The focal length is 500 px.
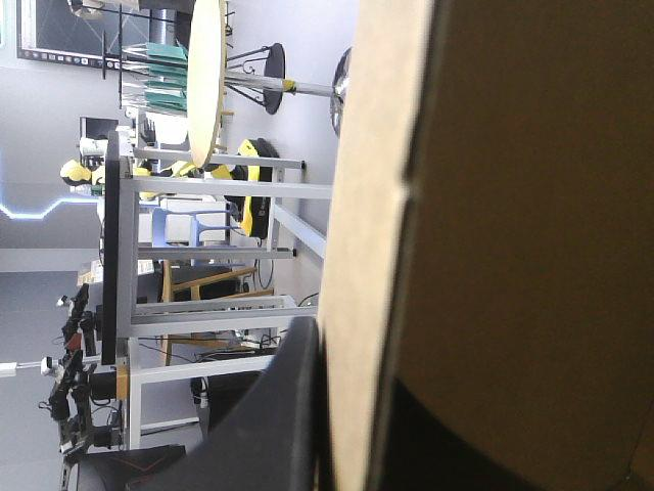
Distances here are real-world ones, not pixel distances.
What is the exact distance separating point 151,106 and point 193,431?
217.8 cm

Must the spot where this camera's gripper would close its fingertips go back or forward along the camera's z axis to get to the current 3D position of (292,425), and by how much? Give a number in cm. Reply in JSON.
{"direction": "back", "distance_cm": 4.7}

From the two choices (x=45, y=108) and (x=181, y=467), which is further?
(x=45, y=108)

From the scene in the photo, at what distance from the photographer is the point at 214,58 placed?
193.7 centimetres

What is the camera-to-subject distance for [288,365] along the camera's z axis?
92mm

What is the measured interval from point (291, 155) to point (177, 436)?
188.3cm

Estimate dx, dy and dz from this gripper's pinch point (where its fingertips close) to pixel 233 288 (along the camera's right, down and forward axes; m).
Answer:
(-0.712, 0.514, 3.891)

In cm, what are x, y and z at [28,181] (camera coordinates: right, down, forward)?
(-276.6, -36.4, 479.3)

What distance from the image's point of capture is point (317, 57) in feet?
9.30

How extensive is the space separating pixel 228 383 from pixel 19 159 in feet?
11.50

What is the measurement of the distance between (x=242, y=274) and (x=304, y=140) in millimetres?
1346

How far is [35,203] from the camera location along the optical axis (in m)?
4.86

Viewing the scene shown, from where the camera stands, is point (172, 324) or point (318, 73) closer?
point (172, 324)

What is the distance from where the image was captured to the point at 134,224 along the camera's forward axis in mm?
1863

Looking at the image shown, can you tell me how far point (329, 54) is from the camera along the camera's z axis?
2.69m

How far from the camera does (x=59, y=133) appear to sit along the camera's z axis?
4780mm

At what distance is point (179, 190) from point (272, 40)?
2.10m

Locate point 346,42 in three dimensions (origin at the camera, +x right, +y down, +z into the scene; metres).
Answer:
(0.118, -0.878, 2.502)

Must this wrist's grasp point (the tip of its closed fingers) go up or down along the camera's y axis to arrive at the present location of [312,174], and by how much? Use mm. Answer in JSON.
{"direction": "up", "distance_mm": 299}

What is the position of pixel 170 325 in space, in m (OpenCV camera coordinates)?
(-0.600, 0.415, 1.994)

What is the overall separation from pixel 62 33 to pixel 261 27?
2070 mm

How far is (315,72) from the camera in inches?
112.77

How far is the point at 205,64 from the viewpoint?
2.09 metres

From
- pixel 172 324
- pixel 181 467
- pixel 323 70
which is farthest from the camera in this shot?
pixel 323 70

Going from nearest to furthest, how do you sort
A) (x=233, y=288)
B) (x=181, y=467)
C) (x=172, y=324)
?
1. (x=181, y=467)
2. (x=172, y=324)
3. (x=233, y=288)

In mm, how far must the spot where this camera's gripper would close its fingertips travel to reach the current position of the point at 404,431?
49

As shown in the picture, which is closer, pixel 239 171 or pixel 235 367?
pixel 235 367
